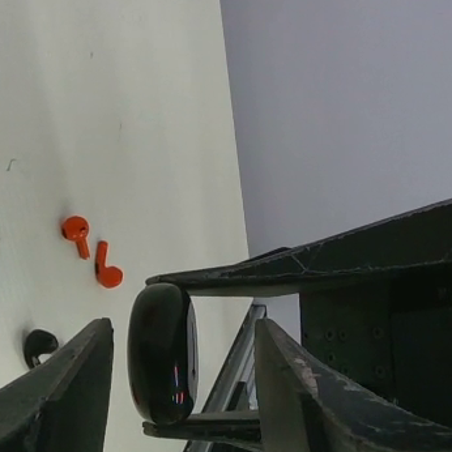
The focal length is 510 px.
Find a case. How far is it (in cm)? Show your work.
Position in the image: (162, 352)
Edge pixels: (161, 284), (161, 423)
Apparent size = 423 - 284 = 139 px
Physical size ≈ 4.6 cm
Depth = focal length · physical size / apparent size = 510 · 4.6 / 139 = 16.9 cm
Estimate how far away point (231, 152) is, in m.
0.711
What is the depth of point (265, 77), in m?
0.749
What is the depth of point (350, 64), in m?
0.709
